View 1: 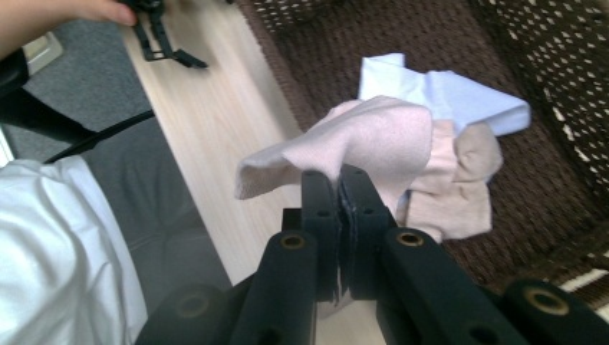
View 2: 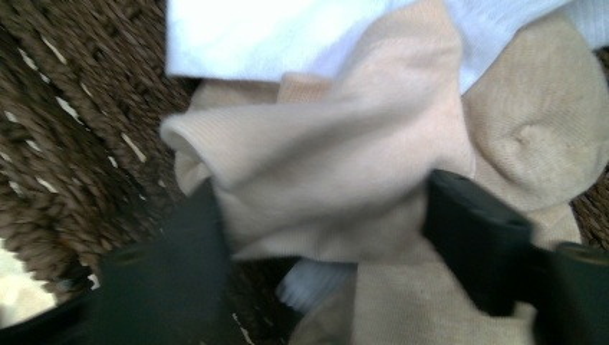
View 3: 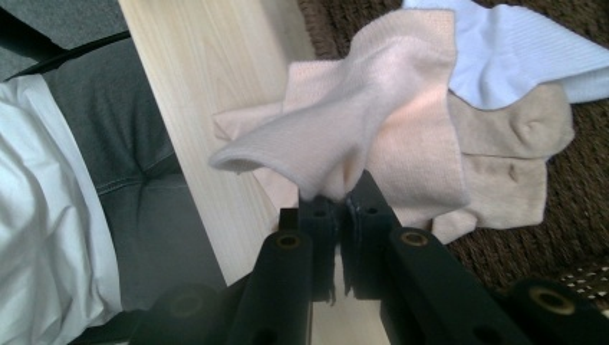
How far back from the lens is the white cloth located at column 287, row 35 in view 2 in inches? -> About 4.4 inches.
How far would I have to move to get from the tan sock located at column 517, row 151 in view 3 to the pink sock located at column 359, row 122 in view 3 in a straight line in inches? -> About 8.7 inches.
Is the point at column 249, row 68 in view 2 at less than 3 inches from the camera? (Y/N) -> N.
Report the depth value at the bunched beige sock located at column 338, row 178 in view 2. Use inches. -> About 3.2 inches.
